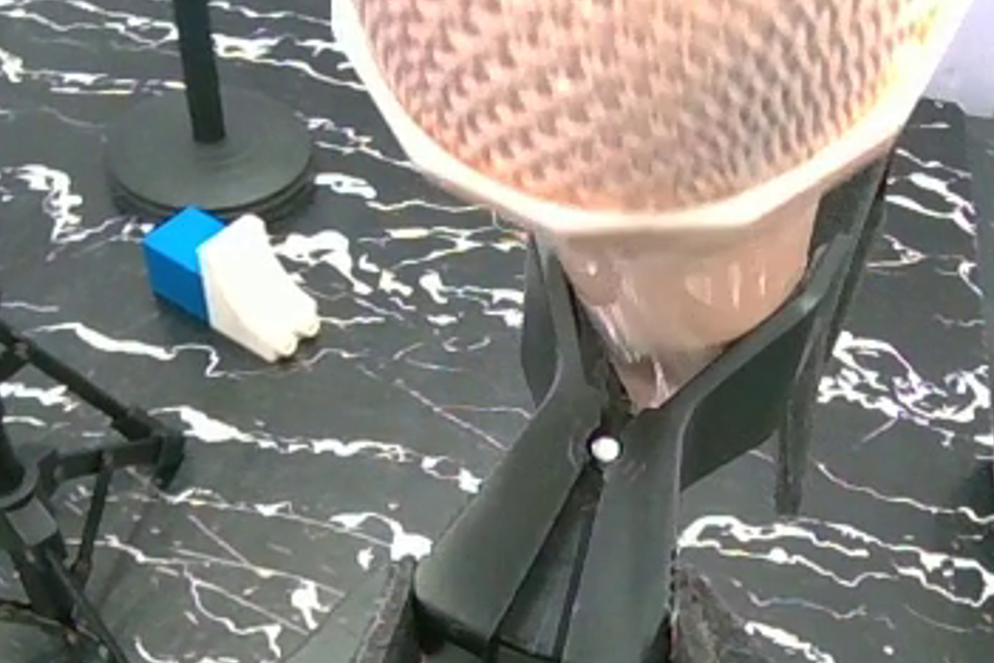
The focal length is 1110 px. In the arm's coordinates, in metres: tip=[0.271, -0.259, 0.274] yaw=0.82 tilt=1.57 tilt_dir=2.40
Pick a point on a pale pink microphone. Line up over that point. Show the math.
Pale pink microphone: pixel (647, 1)
Going straight down, the gripper lands at: (545, 598)
Offset right in the image: about -0.001 m
Offset up in the image: about 0.002 m
Image right, in the arm's axes = (cos(yaw), sin(yaw)) = (cos(0.82), sin(0.82)) = (0.682, 0.731)
Image up, in the arm's axes = (-sin(yaw), cos(yaw)) = (-0.731, 0.682)
Move = offset right * image right + offset up * image up = -0.001 * (0.682, 0.731) + 0.002 * (-0.731, 0.682) = (-0.002, 0.001) m
Goal = tip + move = (0.271, -0.259) + (-0.002, 0.001) = (0.269, -0.258) m
Distance to move = sqrt((-0.002)^2 + 0.001^2) = 0.002 m
Lined up to begin with (within 0.02 m)? 0.002 < 0.02, so yes
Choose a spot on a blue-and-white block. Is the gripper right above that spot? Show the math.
Blue-and-white block: pixel (213, 267)
Going straight down, the gripper lands at: (545, 598)
Offset right in the image: about -0.131 m
Offset up in the image: about 0.297 m
Image right, in the arm's axes = (cos(yaw), sin(yaw)) = (cos(0.82), sin(0.82)) = (0.682, 0.731)
Image up, in the arm's axes = (-sin(yaw), cos(yaw)) = (-0.731, 0.682)
Move = offset right * image right + offset up * image up = -0.131 * (0.682, 0.731) + 0.297 * (-0.731, 0.682) = (-0.306, 0.107) m
Goal = tip + move = (0.271, -0.259) + (-0.306, 0.107) = (-0.035, -0.152) m
Distance to move = sqrt((-0.306)^2 + 0.107^2) = 0.324 m
Lined up (within 0.02 m)? 0.324 >= 0.02, so no
